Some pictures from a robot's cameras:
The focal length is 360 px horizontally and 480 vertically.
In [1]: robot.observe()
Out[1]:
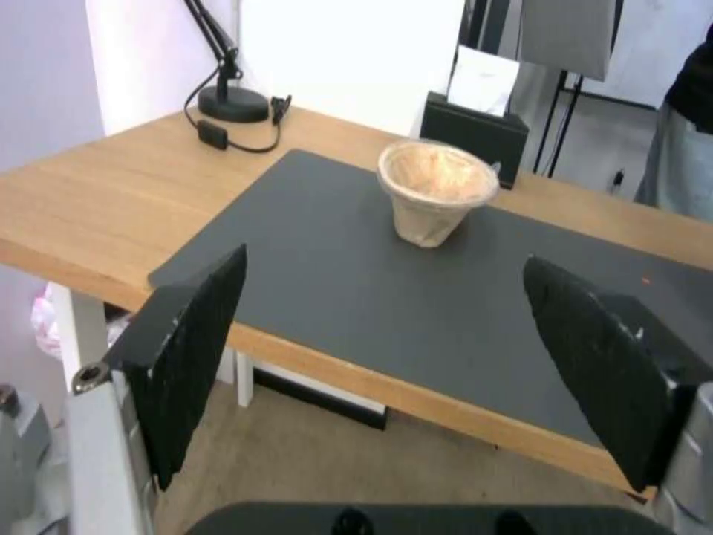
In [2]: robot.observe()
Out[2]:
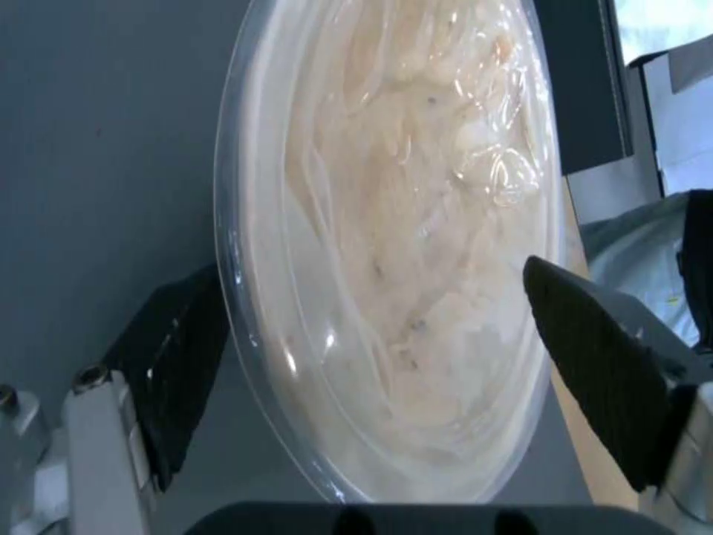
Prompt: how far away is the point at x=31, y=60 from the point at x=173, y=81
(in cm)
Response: 3.5 centimetres

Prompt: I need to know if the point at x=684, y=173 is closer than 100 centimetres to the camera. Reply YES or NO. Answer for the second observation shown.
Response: NO

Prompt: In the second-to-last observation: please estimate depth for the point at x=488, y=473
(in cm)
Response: 124.8 centimetres

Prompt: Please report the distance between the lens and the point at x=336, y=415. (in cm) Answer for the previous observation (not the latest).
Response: 131.1 centimetres

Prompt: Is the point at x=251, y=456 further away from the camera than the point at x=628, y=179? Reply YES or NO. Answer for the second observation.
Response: NO

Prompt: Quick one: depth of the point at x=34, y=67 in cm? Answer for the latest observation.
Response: 9.1 centimetres

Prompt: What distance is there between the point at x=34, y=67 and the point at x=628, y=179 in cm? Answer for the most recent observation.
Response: 293.9 centimetres

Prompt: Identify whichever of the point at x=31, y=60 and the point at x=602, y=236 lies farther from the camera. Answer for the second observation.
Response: the point at x=602, y=236

